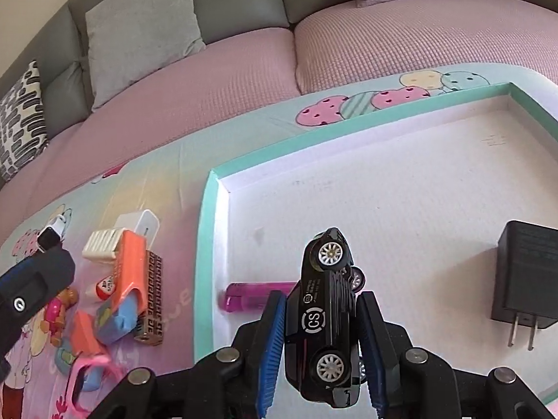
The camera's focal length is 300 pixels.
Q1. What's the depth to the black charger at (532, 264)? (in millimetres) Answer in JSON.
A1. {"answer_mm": 124}

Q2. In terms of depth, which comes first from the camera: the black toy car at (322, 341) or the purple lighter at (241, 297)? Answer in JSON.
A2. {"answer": "black toy car"}

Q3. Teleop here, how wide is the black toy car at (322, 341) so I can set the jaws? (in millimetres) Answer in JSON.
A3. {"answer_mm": 25}

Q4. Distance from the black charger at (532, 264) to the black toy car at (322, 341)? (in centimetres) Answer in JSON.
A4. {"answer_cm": 11.4}

